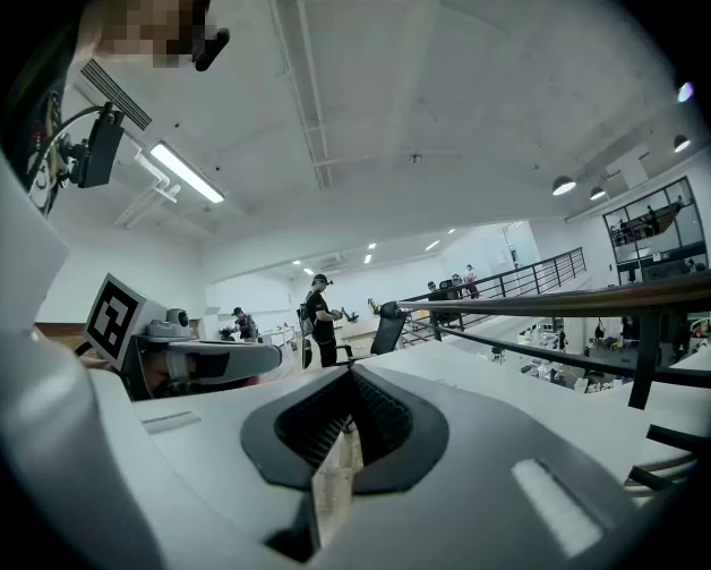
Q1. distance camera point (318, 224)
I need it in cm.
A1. Point (318, 224) sits about 300 cm away.

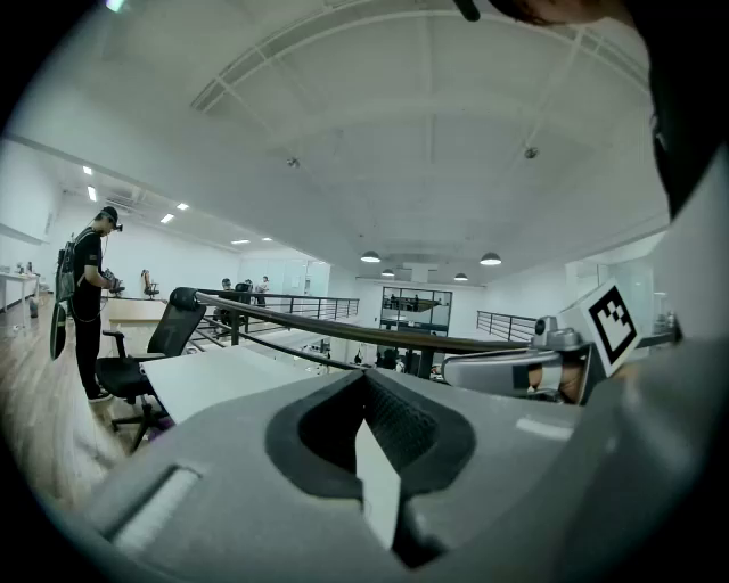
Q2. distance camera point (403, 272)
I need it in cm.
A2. Point (403, 272) sits about 735 cm away.

